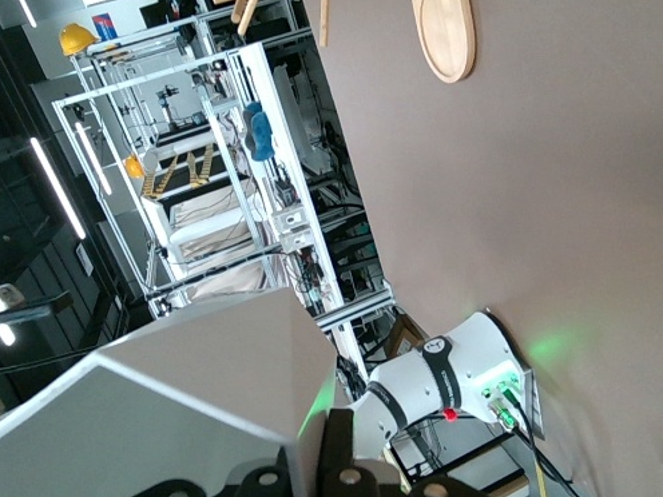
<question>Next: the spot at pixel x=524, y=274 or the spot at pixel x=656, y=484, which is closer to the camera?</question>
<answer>The spot at pixel x=656, y=484</answer>
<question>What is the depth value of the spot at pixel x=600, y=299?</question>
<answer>0.614 m</answer>
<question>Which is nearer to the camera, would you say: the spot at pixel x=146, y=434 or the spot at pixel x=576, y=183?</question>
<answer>The spot at pixel x=146, y=434</answer>
